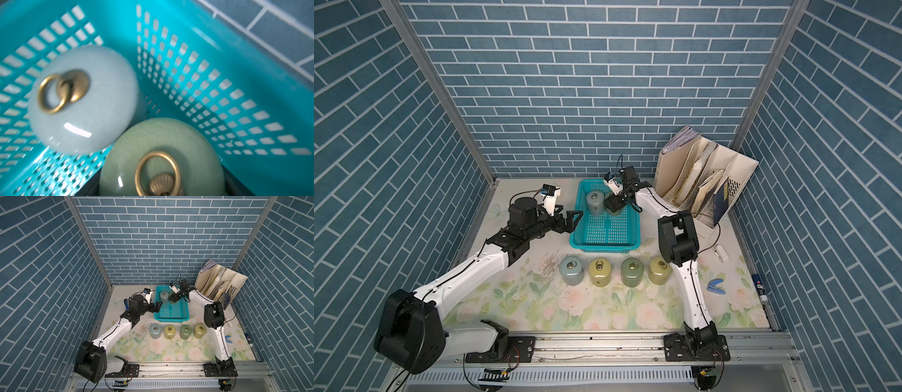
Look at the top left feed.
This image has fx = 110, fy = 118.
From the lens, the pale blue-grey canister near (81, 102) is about 72 mm away.
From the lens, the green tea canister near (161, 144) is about 66 mm away.
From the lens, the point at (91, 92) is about 74 mm away.
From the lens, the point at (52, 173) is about 149 mm away.
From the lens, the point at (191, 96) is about 125 mm away.
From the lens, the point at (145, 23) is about 103 mm away.
